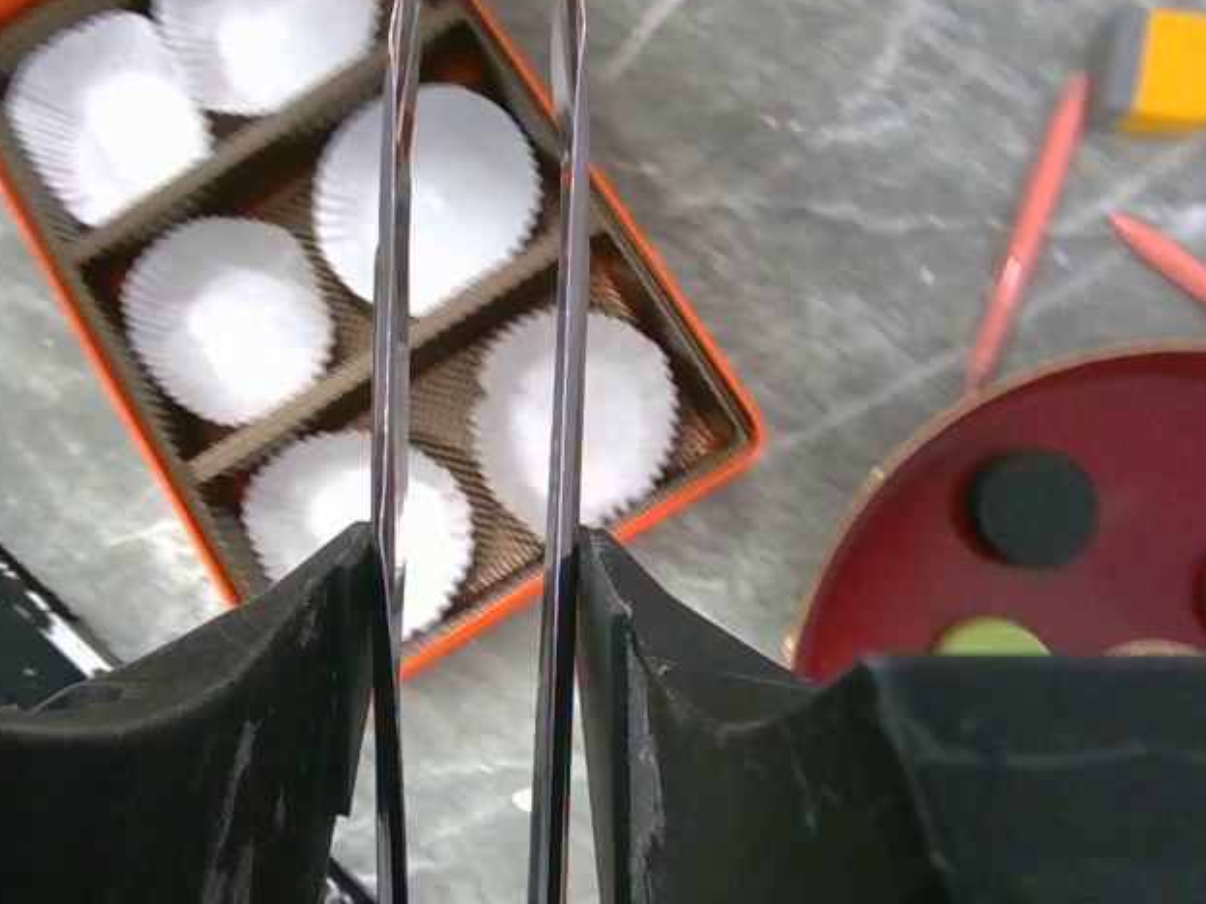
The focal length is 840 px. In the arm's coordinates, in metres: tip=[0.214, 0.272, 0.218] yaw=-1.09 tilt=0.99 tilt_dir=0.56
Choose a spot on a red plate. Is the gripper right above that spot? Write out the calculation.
Red plate: pixel (1181, 422)
Spot straight below the gripper: (559, 536)
Offset right in the image ≈ 0.248 m
Offset up in the image ≈ 0.045 m
Image right, in the arm's axes = (cos(yaw), sin(yaw)) = (cos(-1.09), sin(-1.09)) = (0.462, -0.887)
Image up, in the arm's axes = (-sin(yaw), cos(yaw)) = (0.887, 0.462)
Move = offset right * image right + offset up * image up = 0.248 * (0.462, -0.887) + 0.045 * (0.887, 0.462) = (0.154, -0.199) m
New position = tip + move = (0.214, 0.272) + (0.154, -0.199) = (0.368, 0.073) m
Length of the move = sqrt(0.154^2 + (-0.199)^2) = 0.252 m
Lined up (within 0.02 m)? 0.252 >= 0.02, so no
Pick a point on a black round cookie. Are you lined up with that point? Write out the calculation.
Black round cookie: pixel (1034, 499)
Spot straight below the gripper: (559, 536)
Offset right in the image ≈ 0.186 m
Offset up in the image ≈ 0.015 m
Image right, in the arm's axes = (cos(yaw), sin(yaw)) = (cos(-1.09), sin(-1.09)) = (0.462, -0.887)
Image up, in the arm's axes = (-sin(yaw), cos(yaw)) = (0.887, 0.462)
Move = offset right * image right + offset up * image up = 0.186 * (0.462, -0.887) + 0.015 * (0.887, 0.462) = (0.099, -0.158) m
New position = tip + move = (0.214, 0.272) + (0.099, -0.158) = (0.313, 0.114) m
Length of the move = sqrt(0.099^2 + (-0.158)^2) = 0.186 m
Lined up (within 0.02 m)? 0.186 >= 0.02, so no
